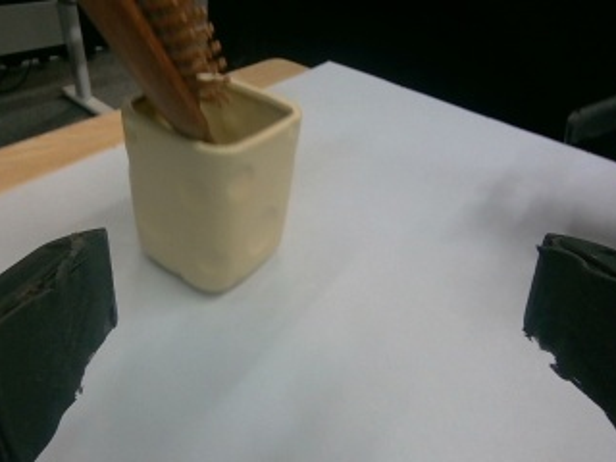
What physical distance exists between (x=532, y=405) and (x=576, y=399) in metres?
0.031

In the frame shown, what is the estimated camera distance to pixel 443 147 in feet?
1.599

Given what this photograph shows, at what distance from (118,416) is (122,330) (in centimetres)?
5.3

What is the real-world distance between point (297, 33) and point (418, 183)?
1.076 meters

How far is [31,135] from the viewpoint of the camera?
146.5 cm

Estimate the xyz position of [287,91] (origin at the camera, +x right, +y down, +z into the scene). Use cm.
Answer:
(-2.7, -18.2, 54.3)

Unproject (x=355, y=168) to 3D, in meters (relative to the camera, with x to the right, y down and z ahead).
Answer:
(0.046, -0.063, 0.423)

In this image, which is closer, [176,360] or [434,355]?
[176,360]

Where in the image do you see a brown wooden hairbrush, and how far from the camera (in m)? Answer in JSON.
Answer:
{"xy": [160, 47], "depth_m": 0.162}

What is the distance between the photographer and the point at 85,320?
0.076m

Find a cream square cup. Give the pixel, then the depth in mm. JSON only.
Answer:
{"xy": [210, 187], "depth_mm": 210}

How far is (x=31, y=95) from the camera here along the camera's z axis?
5.511 ft

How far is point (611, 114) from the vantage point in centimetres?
32.5

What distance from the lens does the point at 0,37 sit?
1349mm

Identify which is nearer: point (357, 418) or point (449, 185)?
point (357, 418)

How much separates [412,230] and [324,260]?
0.093 meters

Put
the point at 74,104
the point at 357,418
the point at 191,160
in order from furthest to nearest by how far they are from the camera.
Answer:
the point at 74,104
the point at 357,418
the point at 191,160

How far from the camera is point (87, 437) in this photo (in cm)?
19.1

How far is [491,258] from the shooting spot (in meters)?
0.348
